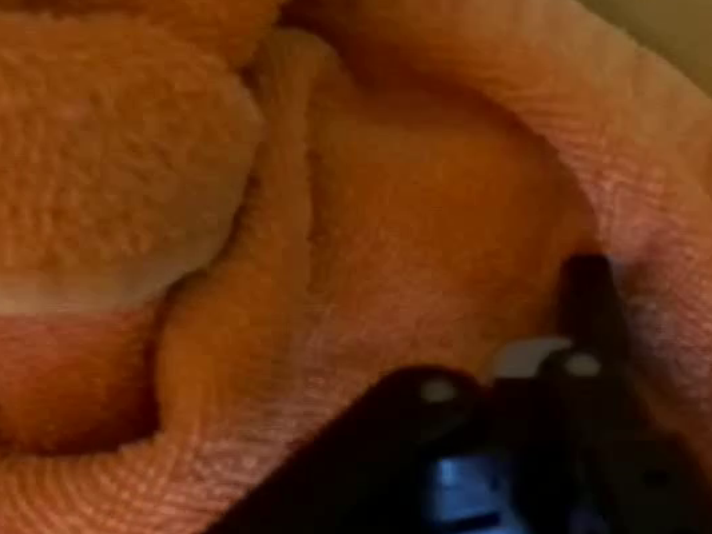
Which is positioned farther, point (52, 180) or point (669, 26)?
point (669, 26)

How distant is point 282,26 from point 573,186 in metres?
0.053

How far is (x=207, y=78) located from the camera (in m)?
0.125

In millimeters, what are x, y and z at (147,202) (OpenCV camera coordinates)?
(-24, -8, 121)

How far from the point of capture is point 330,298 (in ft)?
0.493

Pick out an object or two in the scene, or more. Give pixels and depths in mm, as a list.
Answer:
- ridge [707,342]: 139 mm

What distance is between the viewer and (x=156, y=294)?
0.139 m

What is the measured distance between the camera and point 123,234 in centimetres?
11.9

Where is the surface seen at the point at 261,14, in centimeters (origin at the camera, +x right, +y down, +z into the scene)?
(-1.3, -3.5, 13.9)

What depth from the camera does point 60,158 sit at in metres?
0.114

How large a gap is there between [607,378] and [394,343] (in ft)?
0.132

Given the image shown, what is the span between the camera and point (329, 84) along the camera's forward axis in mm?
154

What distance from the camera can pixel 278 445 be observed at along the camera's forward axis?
14.5 centimetres

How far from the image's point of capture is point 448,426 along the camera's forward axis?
11.3cm

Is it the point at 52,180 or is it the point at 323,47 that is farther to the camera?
the point at 323,47

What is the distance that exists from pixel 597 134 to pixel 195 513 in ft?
0.256

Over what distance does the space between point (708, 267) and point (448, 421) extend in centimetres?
5.1
